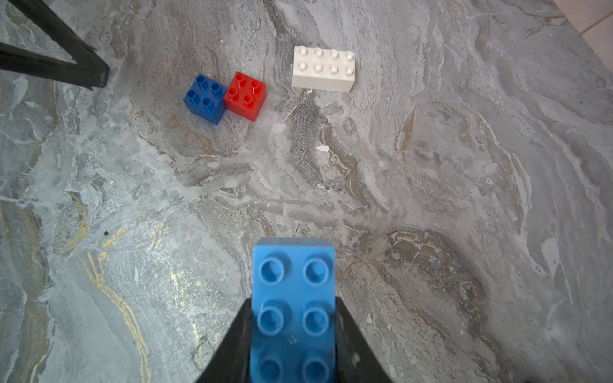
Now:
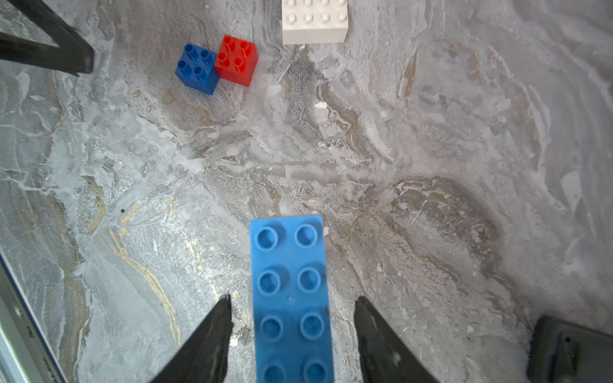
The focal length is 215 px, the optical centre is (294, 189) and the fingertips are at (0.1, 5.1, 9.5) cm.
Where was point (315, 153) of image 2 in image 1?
[314, 195]
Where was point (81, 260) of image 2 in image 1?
[50, 284]
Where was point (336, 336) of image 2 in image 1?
out of view
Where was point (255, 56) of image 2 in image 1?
[264, 94]
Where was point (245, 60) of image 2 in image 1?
[254, 97]
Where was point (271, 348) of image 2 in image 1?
out of view
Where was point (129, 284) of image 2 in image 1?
[101, 316]
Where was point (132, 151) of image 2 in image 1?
[127, 171]
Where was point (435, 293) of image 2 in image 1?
[423, 351]
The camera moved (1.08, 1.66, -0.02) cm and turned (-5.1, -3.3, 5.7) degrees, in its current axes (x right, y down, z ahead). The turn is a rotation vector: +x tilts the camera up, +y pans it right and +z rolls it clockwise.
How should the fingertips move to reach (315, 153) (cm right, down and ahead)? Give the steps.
In image 1: (314, 195)
Lens distortion: small, but non-square pixels can throw off triangulation
Depth ≈ 21.4 cm
Right of the camera ≈ 2.1 cm
Down from the camera ≈ -3.3 cm
From the fingertips = (right, down, depth) − fingertips = (2.1, -3.3, 21.4) − (0.1, 5.1, 9.5) = (2.0, -8.4, 11.9) cm
Between the fingers? no
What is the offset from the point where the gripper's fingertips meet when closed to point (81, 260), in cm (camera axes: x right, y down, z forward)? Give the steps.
In image 1: (50, 284)
Lens distortion: small
Corrected for the turn = (50, 284) rotated by (5.1, 3.3, -5.7) degrees = (93, 278)
Disparity in y = 278 − 260 = 18 px
Pixels from centre = 278 − 189 = 89 px
Depth = (focal length × move down − pixels from centre × move ahead) ÷ disparity = (215 × 1.66 − 89 × (-0.02)) ÷ 18 = (356.9 − (-1.78)) ÷ 18 = 358.68 ÷ 18 = 19.9 cm
Right of the camera ≈ -19.7 cm
Down from the camera ≈ 6.3 cm
From the fingertips = (right, down, depth) − fingertips = (-19.7, 6.3, 19.9) − (0.1, 5.1, 9.5) = (-19.8, 1.2, 10.4) cm
Between the fingers? no
